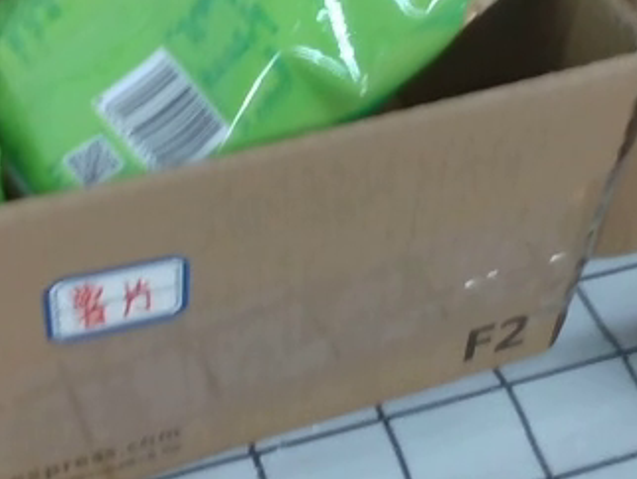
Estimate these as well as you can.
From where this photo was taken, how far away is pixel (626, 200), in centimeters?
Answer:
45.4 centimeters
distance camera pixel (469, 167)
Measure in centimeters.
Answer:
34.0 centimeters
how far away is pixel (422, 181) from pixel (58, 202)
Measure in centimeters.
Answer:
10.2 centimeters
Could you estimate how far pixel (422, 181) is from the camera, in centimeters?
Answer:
33.5 centimeters
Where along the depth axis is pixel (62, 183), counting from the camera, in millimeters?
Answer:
371 millimeters
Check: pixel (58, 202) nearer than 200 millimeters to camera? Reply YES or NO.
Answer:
NO
